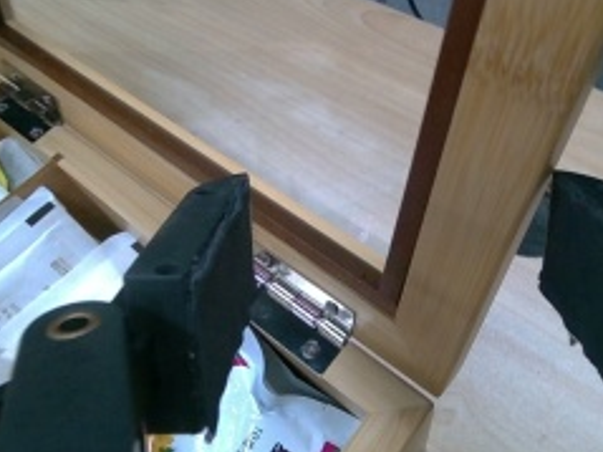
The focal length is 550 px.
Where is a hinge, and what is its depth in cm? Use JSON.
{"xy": [304, 316], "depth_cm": 15.3}
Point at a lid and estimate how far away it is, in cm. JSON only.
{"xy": [392, 122], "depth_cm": 28.6}
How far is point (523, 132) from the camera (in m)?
0.095
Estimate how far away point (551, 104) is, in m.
0.091
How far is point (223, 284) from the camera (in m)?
0.080
